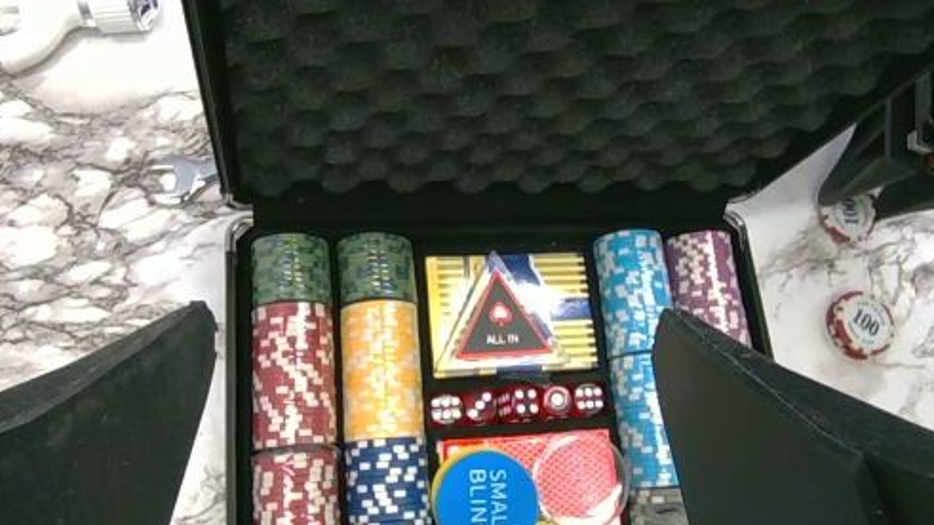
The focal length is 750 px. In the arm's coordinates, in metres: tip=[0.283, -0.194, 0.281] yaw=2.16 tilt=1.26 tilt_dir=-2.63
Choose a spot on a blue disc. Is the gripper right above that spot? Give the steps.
Blue disc: at (486, 506)
Where the gripper would land: (345, 444)
Error right in the image ≈ 0.068 m
Error up in the image ≈ -0.028 m
Image right, in the arm's axes = (cos(yaw), sin(yaw)) = (cos(2.16), sin(2.16)) = (-0.556, 0.831)
Image up, in the arm's axes = (-sin(yaw), cos(yaw)) = (-0.831, -0.556)
Move = error right · image right + error up · image up = 0.068 · (-0.556, 0.831) + (-0.028) · (-0.831, -0.556) = (-0.015, 0.072) m
New position = tip + move = (0.283, -0.194) + (-0.015, 0.072) = (0.268, -0.122) m
Length of the move = √((-0.015)² + 0.072²) = 0.074 m
Lined up (within 0.02 m)? 0.074 ≥ 0.02, so no
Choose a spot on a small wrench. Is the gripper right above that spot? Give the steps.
Small wrench: at (194, 177)
Where the gripper would land: (345, 444)
Error right in the image ≈ -0.089 m
Error up in the image ≈ 0.147 m
Image right, in the arm's axes = (cos(yaw), sin(yaw)) = (cos(2.16), sin(2.16)) = (-0.556, 0.831)
Image up, in the arm's axes = (-sin(yaw), cos(yaw)) = (-0.831, -0.556)
Move = error right · image right + error up · image up = -0.089 · (-0.556, 0.831) + 0.147 · (-0.831, -0.556) = (-0.073, -0.156) m
New position = tip + move = (0.283, -0.194) + (-0.073, -0.156) = (0.210, -0.350) m
Length of the move = √((-0.073)² + (-0.156)²) = 0.172 m
Lined up (within 0.02 m)? 0.172 ≥ 0.02, so no
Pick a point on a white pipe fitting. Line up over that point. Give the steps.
White pipe fitting: at (59, 2)
Where the gripper would land: (345, 444)
Error right in the image ≈ -0.171 m
Error up in the image ≈ 0.237 m
Image right, in the arm's axes = (cos(yaw), sin(yaw)) = (cos(2.16), sin(2.16)) = (-0.556, 0.831)
Image up, in the arm's axes = (-sin(yaw), cos(yaw)) = (-0.831, -0.556)
Move = error right · image right + error up · image up = -0.171 · (-0.556, 0.831) + 0.237 · (-0.831, -0.556) = (-0.102, -0.274) m
New position = tip + move = (0.283, -0.194) + (-0.102, -0.274) = (0.181, -0.468) m
Length of the move = √((-0.102)² + (-0.274)²) = 0.292 m
Lined up before the move (within 0.02 m)? 0.292 ≥ 0.02, so no
